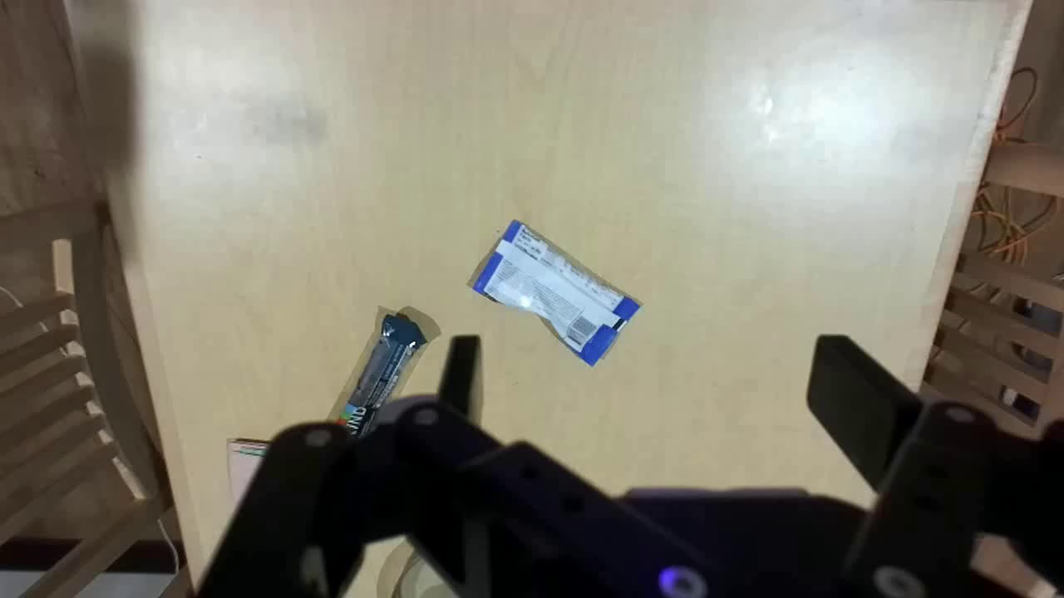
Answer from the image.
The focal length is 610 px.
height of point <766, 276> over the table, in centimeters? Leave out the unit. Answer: 0.0
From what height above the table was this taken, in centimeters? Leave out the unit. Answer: 52.1
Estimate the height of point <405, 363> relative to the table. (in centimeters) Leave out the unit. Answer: 1.7
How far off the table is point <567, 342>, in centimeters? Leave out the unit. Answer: 1.8
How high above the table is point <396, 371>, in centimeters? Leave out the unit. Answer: 1.8
